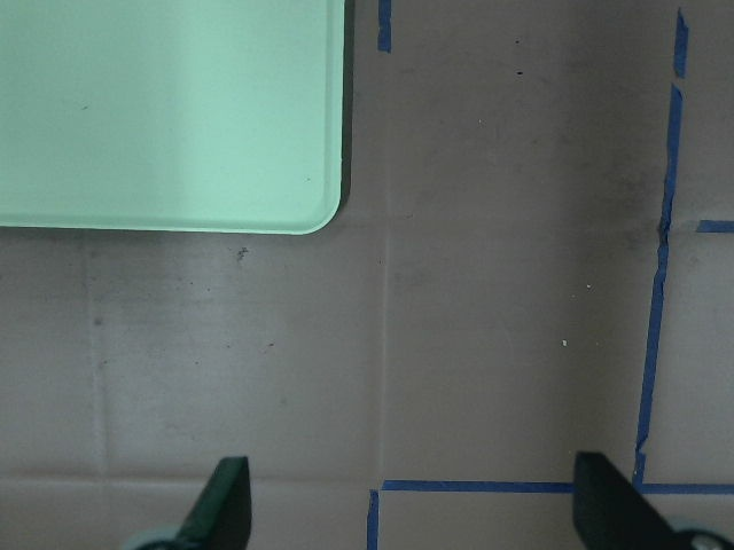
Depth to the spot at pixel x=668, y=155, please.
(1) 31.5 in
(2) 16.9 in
(2) 16.9 in
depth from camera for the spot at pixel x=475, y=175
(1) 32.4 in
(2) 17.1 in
(2) 17.1 in
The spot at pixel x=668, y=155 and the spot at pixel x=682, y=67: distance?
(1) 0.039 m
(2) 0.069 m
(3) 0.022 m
(2) 0.069 m
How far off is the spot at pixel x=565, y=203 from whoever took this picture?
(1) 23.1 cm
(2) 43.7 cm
(2) 43.7 cm
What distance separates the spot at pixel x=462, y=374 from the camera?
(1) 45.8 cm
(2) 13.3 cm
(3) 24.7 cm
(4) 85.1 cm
(1) 45.8 cm
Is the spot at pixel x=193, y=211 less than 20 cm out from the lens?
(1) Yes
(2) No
(2) No
